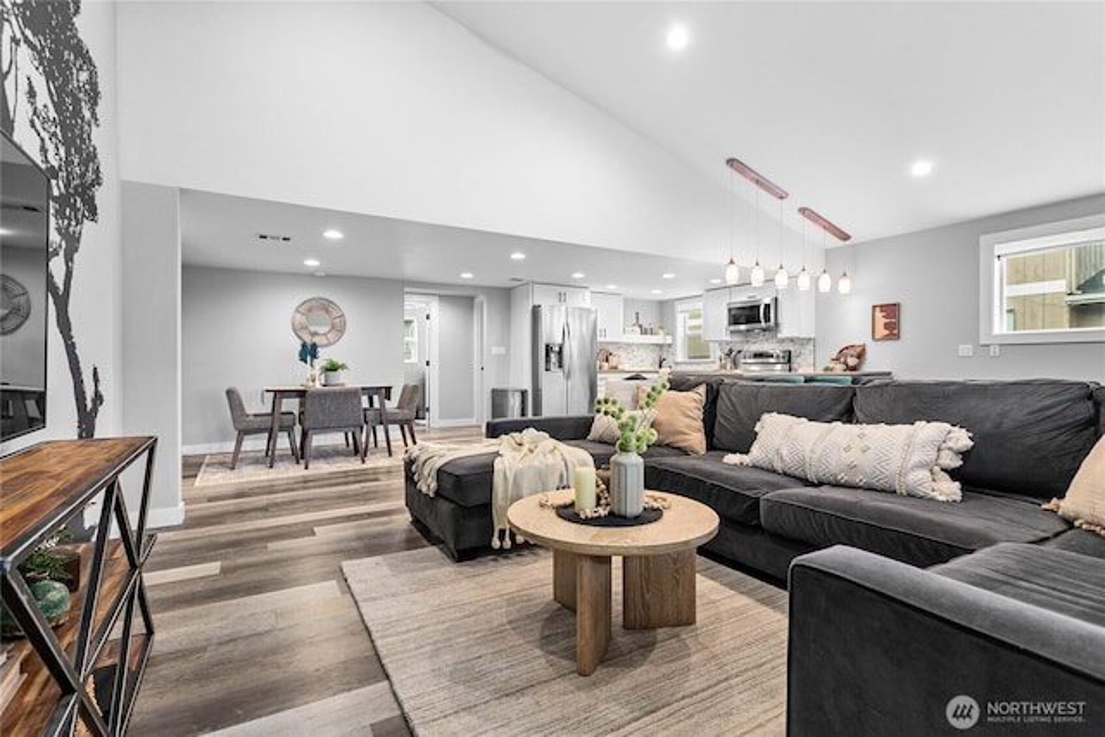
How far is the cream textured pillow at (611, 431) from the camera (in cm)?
369.9
